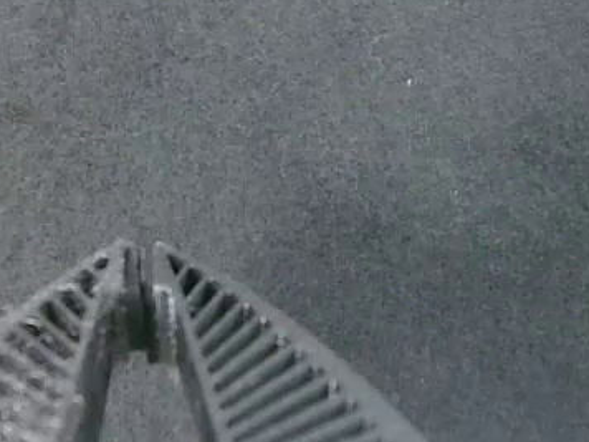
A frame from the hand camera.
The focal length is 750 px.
[request] Point <38, 85> is how far from the camera? No need to be exact. Write numbers in words.
[reply] Nineteen centimetres
[request] Point <285, 341> is how far from the camera? No need to be exact. Write numbers in words.
[reply] Eleven centimetres
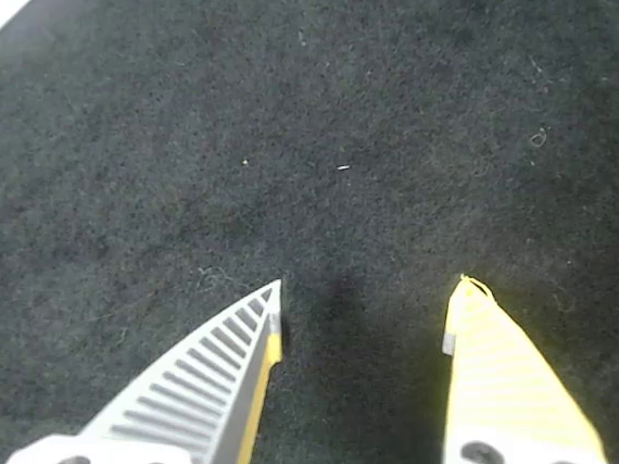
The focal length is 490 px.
[request] Point <158, 187> is how far from the camera? No need to be exact. Write numbers in words.
[reply] Fourteen centimetres
[request] Point <231, 180> is how far from the camera? No need to be exact. Write numbers in words.
[reply] Fourteen centimetres
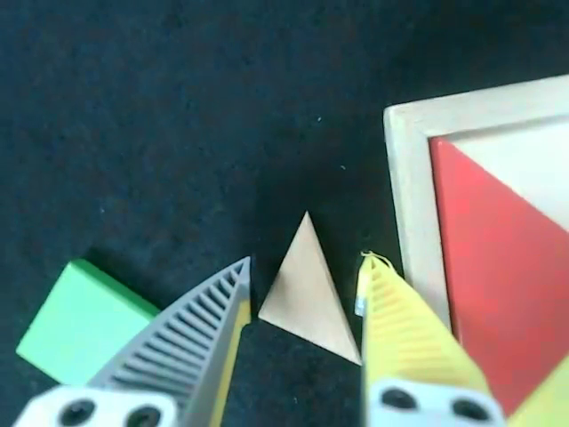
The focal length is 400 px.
[request] Point <144, 144> is how far from the camera? No need to be exact. Write numbers in words.
[reply] Twelve centimetres
[request] Point <303, 163> is how far from the camera? No need to be exact. Write numbers in words.
[reply] Twelve centimetres
